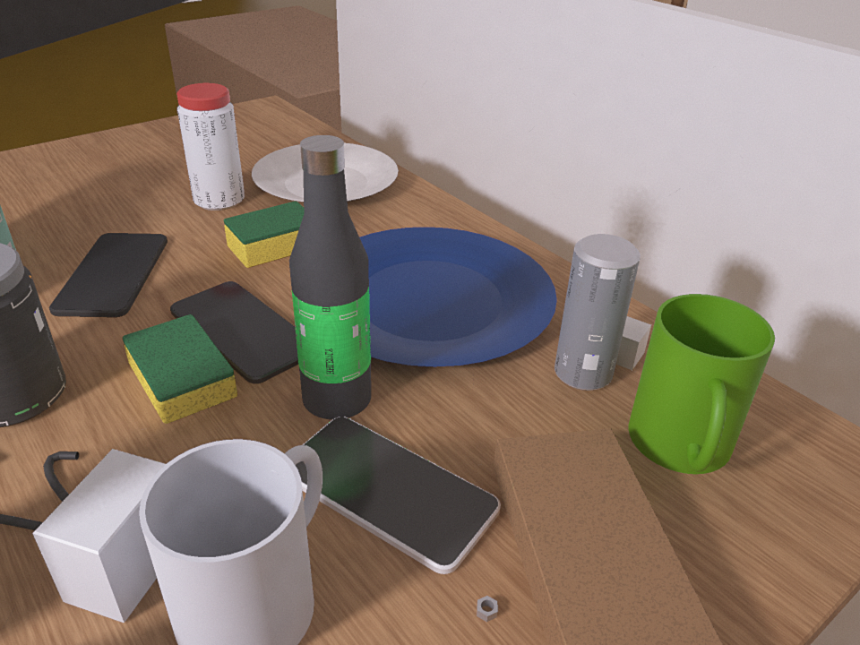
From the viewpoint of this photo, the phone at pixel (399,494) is 54 cm away.
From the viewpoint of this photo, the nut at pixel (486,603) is 48 cm away.
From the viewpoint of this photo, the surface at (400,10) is 114 cm away.
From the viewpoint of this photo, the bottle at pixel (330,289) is 54 cm away.
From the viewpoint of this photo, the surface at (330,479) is 55 cm away.
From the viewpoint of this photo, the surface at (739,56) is 74 cm away.
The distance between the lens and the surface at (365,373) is 61 cm.
